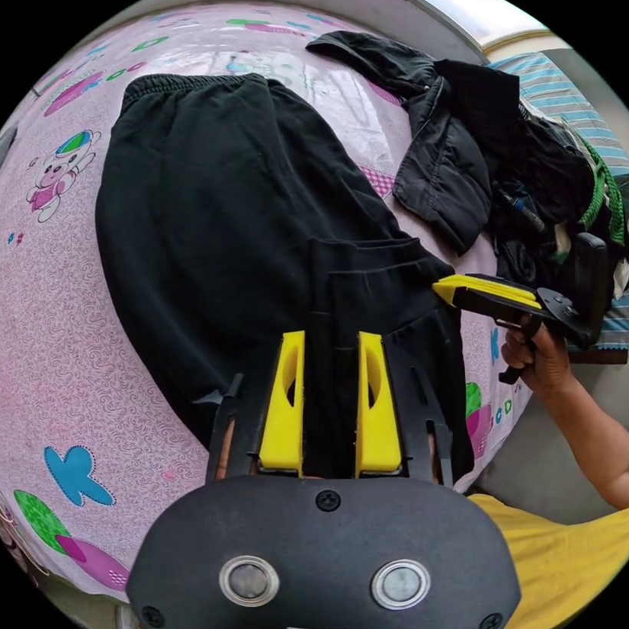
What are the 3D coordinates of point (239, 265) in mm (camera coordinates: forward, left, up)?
(144, 52, 35)

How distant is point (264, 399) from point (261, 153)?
7.18 inches

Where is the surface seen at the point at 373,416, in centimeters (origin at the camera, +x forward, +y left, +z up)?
(7.1, -2.2, -3.7)

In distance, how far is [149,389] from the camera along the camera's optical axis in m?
0.130

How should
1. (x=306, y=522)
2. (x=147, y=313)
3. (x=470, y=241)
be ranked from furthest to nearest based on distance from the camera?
(x=470, y=241) > (x=147, y=313) > (x=306, y=522)

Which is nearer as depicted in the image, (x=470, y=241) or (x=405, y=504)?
(x=405, y=504)

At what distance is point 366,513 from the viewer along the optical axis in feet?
0.123

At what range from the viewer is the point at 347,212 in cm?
19.8

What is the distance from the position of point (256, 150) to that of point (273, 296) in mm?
124

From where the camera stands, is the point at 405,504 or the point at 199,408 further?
the point at 199,408

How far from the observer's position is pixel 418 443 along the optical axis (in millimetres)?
59

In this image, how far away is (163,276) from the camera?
12.3 centimetres

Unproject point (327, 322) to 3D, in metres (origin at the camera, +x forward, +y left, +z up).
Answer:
(0.175, -0.011, -0.006)

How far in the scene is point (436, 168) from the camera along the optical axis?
0.892 ft

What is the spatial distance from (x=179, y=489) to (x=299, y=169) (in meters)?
0.313

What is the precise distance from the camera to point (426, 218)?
24.8 cm

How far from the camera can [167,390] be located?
132 millimetres

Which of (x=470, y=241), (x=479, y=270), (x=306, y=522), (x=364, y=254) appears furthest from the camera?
(x=479, y=270)

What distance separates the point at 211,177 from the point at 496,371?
1.825ft

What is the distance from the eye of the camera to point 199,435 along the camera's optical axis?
137 mm

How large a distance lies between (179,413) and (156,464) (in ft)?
0.189

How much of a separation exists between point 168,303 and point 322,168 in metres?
0.180

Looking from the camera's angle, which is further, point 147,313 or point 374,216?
point 374,216
